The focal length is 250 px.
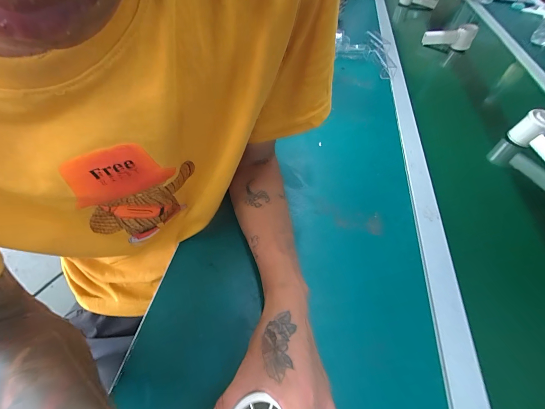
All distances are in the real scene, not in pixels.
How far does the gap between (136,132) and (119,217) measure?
117 mm

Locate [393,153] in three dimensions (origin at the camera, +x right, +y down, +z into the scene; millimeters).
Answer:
(249, -106, 507)

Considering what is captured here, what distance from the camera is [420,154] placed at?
19.51 inches

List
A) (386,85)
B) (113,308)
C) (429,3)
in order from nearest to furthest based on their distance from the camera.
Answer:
(113,308) < (386,85) < (429,3)

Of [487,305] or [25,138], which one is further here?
[487,305]

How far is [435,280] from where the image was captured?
333 millimetres

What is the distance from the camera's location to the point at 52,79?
0.15 metres

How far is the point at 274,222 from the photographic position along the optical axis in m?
0.31

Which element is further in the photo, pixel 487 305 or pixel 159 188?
pixel 487 305

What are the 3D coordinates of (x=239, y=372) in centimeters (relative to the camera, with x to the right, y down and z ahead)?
(-3.1, 15.7, 23.1)

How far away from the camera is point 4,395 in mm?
161

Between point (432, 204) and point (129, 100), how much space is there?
17.63 inches

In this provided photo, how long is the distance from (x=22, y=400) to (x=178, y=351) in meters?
0.13

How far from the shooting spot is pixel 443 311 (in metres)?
0.32

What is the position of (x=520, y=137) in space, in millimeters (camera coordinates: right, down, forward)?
(555, -149, 550)

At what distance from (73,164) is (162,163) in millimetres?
64

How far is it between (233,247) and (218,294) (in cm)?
6.5

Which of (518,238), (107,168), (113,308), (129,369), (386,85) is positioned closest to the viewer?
(107,168)

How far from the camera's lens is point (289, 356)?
0.714 feet

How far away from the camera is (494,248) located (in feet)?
2.07

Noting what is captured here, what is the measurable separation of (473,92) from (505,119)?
1.122 feet

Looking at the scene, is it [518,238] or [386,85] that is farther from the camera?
[386,85]

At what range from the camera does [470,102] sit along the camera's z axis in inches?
32.69
